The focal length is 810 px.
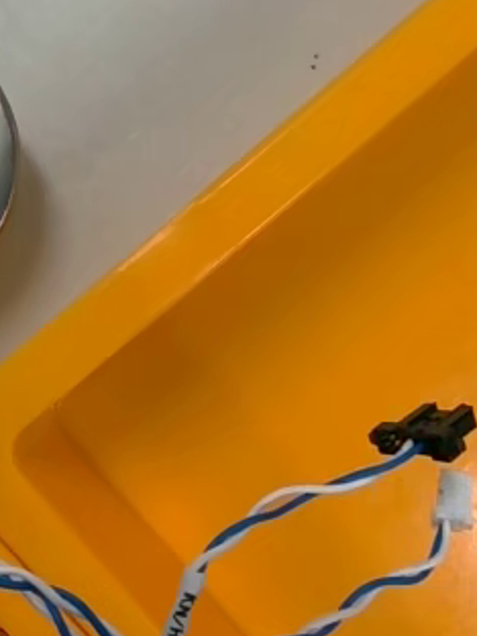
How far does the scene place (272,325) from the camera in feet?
0.894

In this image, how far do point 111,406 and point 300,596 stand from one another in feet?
0.307

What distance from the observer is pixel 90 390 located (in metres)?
0.264

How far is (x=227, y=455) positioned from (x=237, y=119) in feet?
0.363

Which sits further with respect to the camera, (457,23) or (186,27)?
(186,27)

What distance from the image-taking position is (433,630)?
28.5 centimetres

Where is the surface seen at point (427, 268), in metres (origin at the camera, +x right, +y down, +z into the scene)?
(0.061, -0.016, 0.279)

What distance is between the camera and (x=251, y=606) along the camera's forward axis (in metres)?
0.275

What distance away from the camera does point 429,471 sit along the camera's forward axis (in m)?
0.282

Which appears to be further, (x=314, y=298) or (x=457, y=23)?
(x=314, y=298)

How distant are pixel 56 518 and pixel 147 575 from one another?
4.4 cm

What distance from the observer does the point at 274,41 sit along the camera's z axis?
270 millimetres

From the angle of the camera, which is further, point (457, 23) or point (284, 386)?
point (284, 386)

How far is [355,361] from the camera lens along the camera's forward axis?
10.90 inches

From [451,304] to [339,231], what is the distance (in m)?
0.045

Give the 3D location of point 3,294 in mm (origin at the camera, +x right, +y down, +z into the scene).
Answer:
(-78, -8, 261)

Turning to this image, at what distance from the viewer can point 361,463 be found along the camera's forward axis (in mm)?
278
